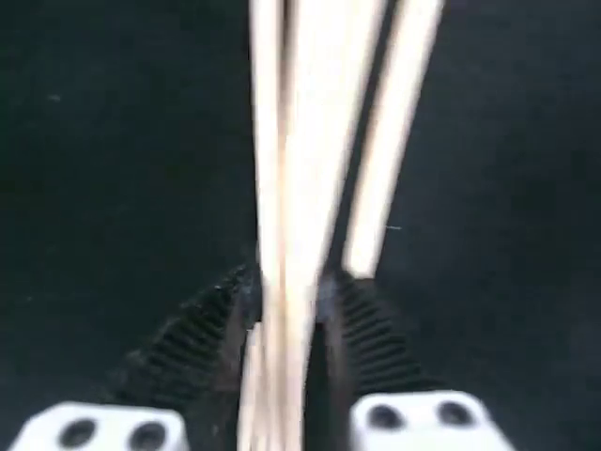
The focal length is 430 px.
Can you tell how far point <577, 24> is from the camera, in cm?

10.6 cm

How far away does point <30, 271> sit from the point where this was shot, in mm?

128 mm

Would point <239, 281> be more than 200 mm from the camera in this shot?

no

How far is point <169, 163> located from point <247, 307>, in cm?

4.5 cm

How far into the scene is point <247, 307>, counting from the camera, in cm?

11.5 cm

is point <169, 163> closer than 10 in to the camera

yes

